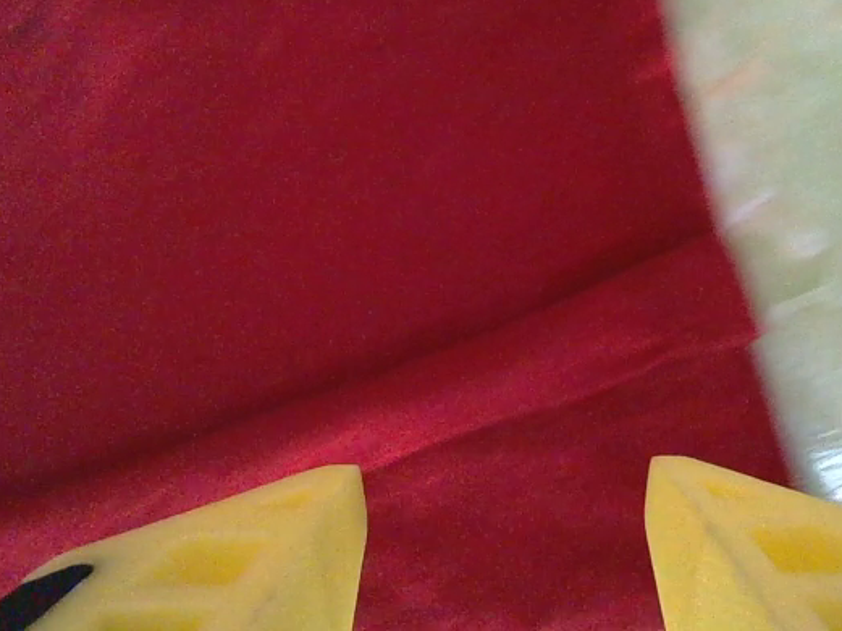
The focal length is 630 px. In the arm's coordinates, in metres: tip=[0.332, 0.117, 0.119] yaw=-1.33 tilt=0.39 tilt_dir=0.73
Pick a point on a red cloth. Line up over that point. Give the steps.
Red cloth: pixel (330, 146)
Going straight down, the gripper lands at: (566, 335)
Error right in the image ≈ -0.074 m
Error up in the image ≈ 0.059 m
Image right, in the arm's axes = (cos(yaw), sin(yaw)) = (cos(-1.33), sin(-1.33)) = (0.238, -0.971)
Image up, in the arm's axes = (-sin(yaw), cos(yaw)) = (0.971, 0.238)
Move = error right × image right + error up × image up = -0.074 × (0.238, -0.971) + 0.059 × (0.971, 0.238) = (0.040, 0.086) m
New position = tip + move = (0.332, 0.117) + (0.040, 0.086) = (0.372, 0.203) m
Distance to move = √(0.040² + 0.086²) = 0.095 m
Lined up already (within 0.02 m)? 0.095 ≥ 0.02, so no
